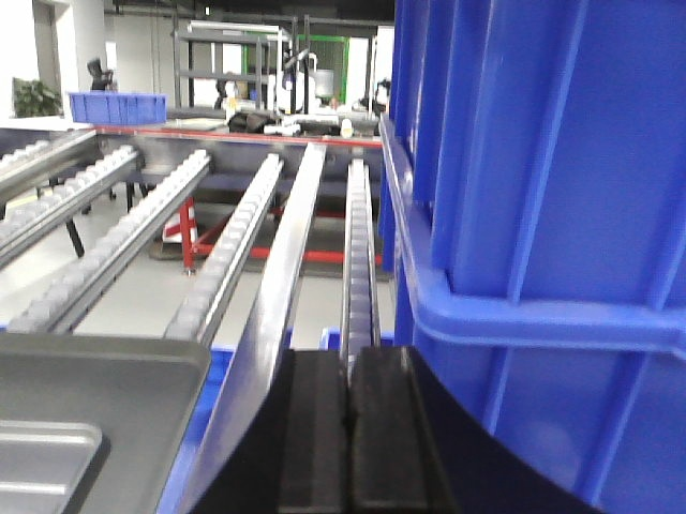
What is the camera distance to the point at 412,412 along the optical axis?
0.089 metres

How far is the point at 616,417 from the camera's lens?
10.56 inches

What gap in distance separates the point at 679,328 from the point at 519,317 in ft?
0.226

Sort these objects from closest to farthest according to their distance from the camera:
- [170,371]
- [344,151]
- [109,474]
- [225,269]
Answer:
[109,474]
[170,371]
[225,269]
[344,151]

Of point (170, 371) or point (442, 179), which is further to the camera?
point (170, 371)

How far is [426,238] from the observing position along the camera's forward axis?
1.025 feet

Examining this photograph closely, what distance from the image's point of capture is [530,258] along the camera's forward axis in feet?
0.806

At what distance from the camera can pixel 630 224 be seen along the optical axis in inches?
9.40

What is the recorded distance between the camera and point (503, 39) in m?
0.216

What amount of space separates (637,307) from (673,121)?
0.086 metres

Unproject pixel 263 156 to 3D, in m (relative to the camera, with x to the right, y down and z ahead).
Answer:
(-0.151, -0.159, 1.017)

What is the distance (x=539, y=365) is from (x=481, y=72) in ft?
0.472

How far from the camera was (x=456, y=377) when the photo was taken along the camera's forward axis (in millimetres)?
269

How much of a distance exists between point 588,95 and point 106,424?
0.370m

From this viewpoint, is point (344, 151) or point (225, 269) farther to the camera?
point (344, 151)

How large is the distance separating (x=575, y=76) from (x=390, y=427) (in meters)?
0.184

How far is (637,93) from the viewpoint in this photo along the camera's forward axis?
0.215 meters

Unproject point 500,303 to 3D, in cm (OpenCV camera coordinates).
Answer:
(7.4, 3.0, 25.1)

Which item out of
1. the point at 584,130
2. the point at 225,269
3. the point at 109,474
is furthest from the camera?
the point at 225,269

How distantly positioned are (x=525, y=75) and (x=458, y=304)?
105 mm

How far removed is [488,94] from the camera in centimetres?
22.2

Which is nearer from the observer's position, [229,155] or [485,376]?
[485,376]

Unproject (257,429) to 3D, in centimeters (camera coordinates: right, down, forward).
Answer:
(-1.4, 3.1, 8.6)
